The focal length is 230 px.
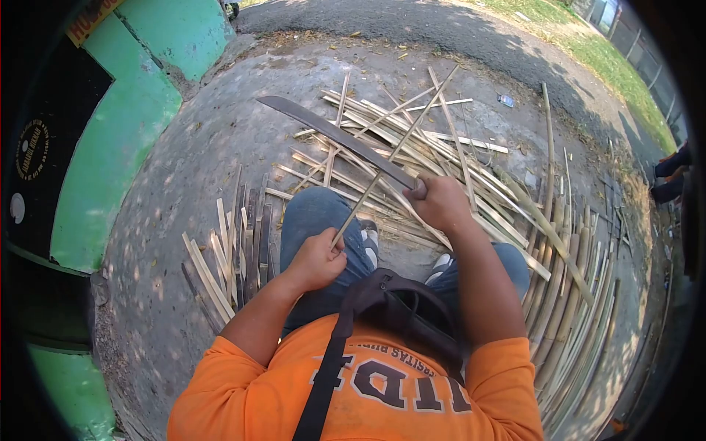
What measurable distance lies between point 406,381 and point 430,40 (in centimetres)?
173.7

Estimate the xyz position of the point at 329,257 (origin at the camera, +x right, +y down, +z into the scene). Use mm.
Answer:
(-43, 55, 377)

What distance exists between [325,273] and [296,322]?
0.153 meters

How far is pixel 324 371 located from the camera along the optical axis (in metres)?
0.212

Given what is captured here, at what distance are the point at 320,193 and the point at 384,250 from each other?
1.418 feet

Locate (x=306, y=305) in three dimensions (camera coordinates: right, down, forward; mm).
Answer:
(-94, 159, 421)

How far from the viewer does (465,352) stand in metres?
0.313

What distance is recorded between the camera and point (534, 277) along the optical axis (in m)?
0.689

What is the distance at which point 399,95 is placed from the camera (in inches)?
39.59

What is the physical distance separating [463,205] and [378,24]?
5.383 ft

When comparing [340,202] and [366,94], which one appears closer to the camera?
[340,202]

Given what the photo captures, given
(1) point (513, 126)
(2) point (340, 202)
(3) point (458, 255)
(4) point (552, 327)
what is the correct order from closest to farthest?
1. (3) point (458, 255)
2. (2) point (340, 202)
3. (4) point (552, 327)
4. (1) point (513, 126)

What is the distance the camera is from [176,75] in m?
1.028

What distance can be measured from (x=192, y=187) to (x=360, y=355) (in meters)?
1.099

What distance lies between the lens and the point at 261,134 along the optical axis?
3.240ft

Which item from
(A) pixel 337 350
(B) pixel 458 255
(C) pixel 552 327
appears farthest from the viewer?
(C) pixel 552 327

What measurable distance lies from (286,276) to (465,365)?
349mm

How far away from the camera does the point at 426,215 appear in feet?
1.209

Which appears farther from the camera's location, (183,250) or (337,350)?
(183,250)

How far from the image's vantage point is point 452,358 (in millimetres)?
286

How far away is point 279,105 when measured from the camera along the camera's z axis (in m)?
0.309

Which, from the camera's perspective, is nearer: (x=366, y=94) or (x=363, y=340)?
(x=363, y=340)

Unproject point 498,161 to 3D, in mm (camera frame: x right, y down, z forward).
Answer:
(664, -289, 858)
